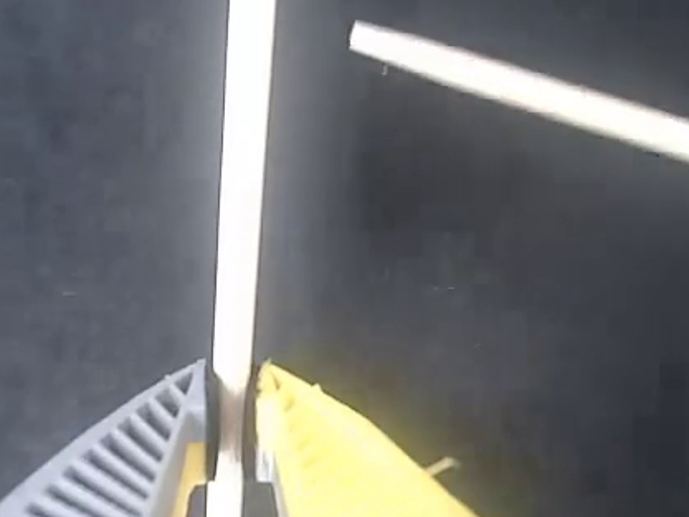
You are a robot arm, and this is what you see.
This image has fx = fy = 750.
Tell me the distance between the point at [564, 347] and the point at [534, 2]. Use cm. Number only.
7.4
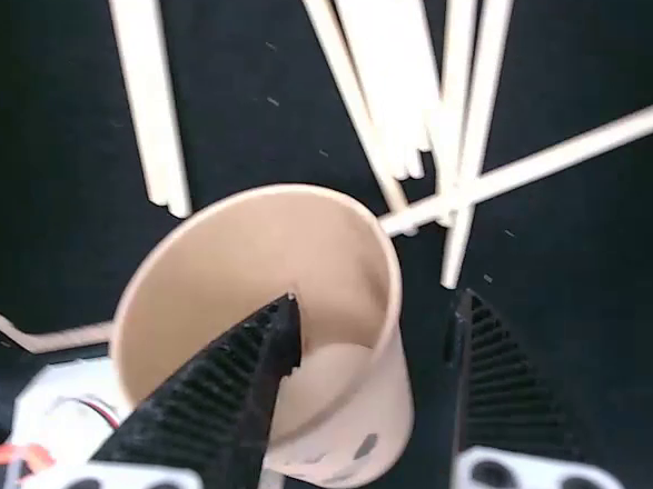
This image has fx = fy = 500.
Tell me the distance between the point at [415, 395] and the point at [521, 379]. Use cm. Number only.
11.8
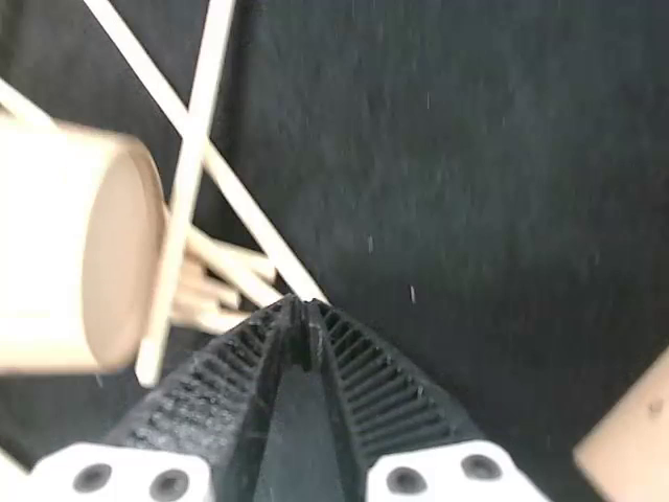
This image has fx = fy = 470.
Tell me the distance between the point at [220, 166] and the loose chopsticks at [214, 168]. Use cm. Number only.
0.2
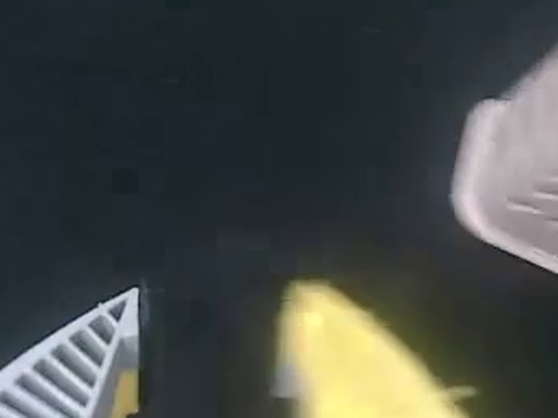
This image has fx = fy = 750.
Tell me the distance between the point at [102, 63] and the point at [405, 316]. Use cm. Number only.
16.3
